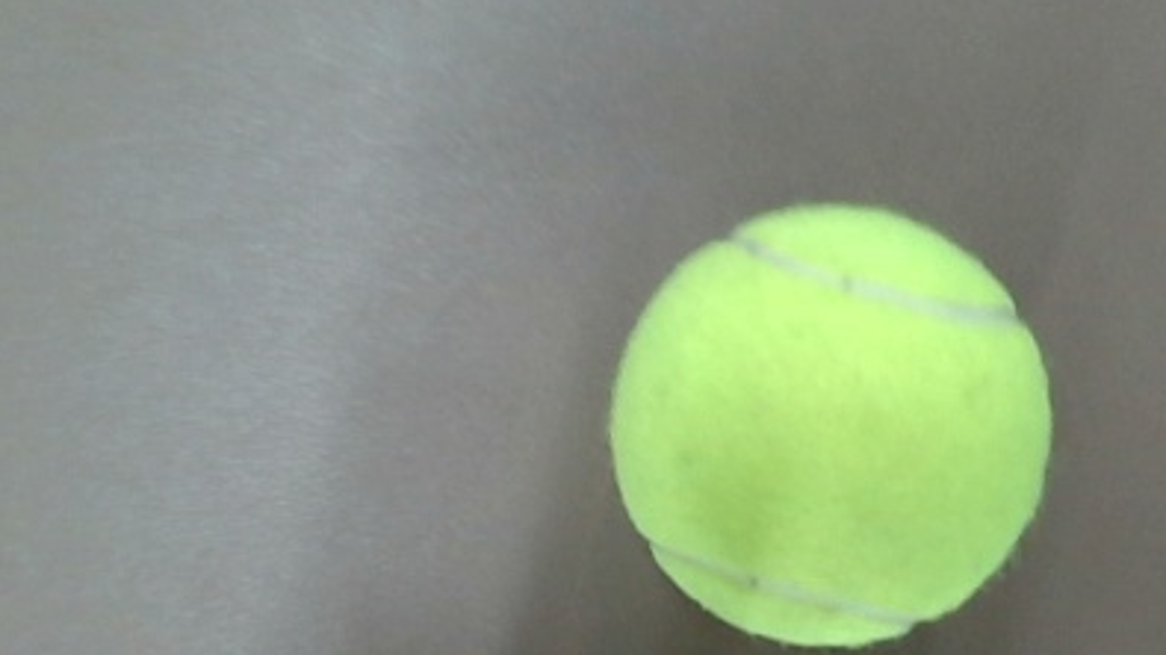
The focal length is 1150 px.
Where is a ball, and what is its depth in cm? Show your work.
Position in the image: (833, 426)
Edges: (717, 241), (946, 613)
Size in the image = √((946 - 717)² + (613 - 241)²) = 437 px
Physical size ≈ 6.4 cm
Depth = focal length · physical size / size in the image = 1150 · 6.4 / 437 = 16.8 cm
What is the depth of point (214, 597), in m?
0.203
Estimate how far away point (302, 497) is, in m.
0.203
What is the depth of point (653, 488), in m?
0.169
